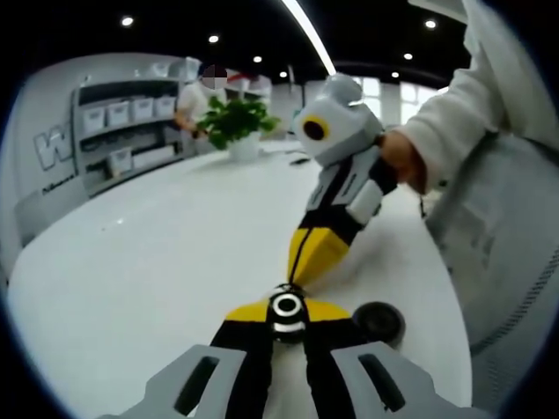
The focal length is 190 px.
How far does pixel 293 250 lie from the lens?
0.509 ft

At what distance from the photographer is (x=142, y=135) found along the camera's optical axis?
197.0 cm

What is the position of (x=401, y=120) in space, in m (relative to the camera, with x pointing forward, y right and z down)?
(3.690, 3.155, -2.356)

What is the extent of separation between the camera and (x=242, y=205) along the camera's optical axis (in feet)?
1.111

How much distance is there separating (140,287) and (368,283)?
237 mm

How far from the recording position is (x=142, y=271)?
0.173m

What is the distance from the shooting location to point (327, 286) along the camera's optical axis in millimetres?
156

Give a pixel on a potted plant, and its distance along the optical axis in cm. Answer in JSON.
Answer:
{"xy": [239, 122], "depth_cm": 69.2}

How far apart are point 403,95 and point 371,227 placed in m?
5.362

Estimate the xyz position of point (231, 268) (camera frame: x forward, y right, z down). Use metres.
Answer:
(0.185, -0.051, 0.061)

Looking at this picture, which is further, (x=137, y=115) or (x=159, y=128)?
(x=159, y=128)

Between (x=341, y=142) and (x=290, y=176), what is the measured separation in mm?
354

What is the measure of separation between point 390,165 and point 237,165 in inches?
25.43

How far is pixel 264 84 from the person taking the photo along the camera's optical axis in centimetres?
386.9

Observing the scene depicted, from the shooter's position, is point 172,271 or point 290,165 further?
point 290,165

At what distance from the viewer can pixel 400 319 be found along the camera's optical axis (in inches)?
3.61

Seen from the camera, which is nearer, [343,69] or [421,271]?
[421,271]

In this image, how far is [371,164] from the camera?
0.441 feet
